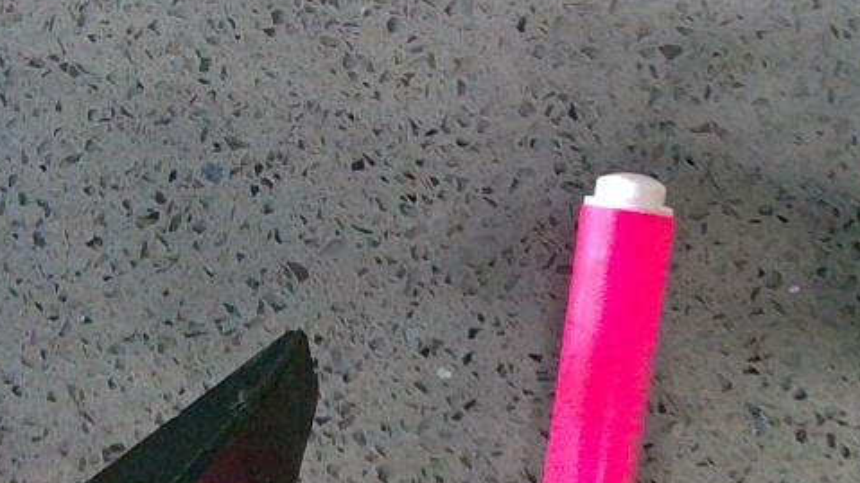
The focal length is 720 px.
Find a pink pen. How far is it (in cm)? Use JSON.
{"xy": [625, 221], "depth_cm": 11.3}
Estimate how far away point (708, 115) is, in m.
0.125
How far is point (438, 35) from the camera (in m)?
0.129
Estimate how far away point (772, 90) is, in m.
0.124
